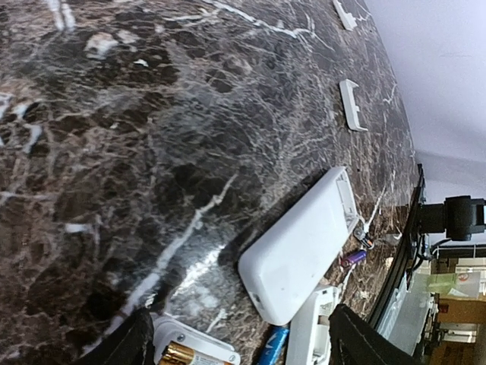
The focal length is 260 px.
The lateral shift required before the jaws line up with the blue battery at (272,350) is 20 millimetres to the right.
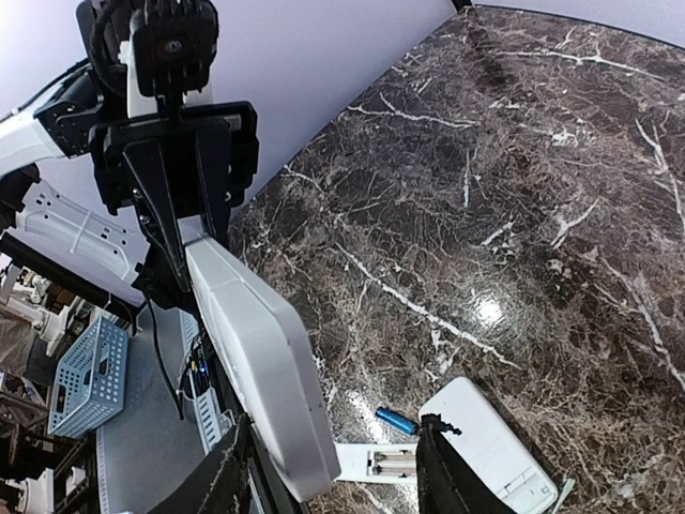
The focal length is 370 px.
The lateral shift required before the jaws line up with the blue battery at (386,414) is 49 millimetres to the right.
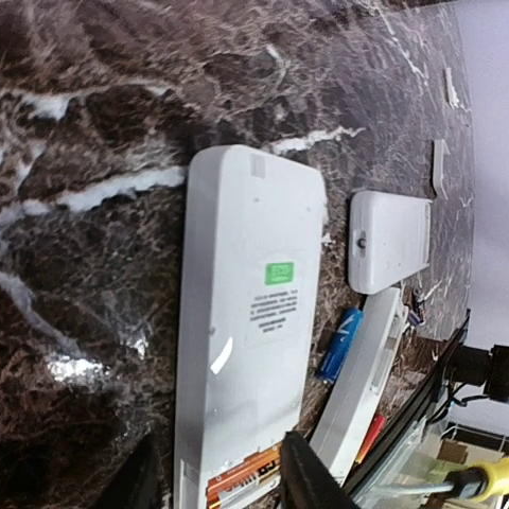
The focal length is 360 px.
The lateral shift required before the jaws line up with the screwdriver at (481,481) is 110 millimetres to the right.
